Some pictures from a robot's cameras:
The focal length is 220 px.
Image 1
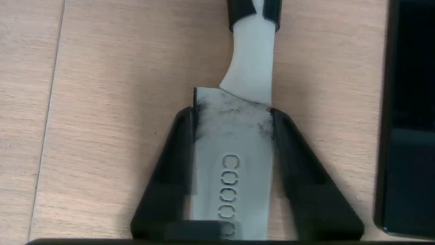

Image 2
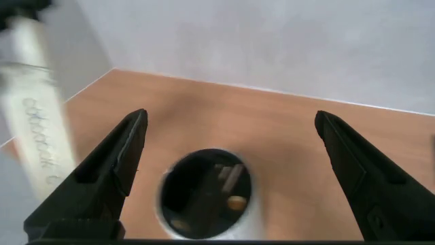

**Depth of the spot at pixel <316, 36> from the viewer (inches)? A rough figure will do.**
22 inches.

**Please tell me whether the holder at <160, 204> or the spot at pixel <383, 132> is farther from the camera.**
The spot at pixel <383, 132>.

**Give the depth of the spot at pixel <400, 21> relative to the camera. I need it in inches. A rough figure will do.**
18 inches.

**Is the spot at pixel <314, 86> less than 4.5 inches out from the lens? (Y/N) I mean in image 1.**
N.

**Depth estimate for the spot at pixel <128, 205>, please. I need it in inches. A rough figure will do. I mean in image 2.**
22 inches.

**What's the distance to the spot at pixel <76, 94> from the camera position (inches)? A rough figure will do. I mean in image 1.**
6 inches.

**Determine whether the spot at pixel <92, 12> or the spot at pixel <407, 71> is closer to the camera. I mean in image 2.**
The spot at pixel <407, 71>.

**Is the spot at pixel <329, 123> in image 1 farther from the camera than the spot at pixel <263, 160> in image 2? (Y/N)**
N.

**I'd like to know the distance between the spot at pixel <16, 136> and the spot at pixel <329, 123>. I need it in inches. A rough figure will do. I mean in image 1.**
8 inches.

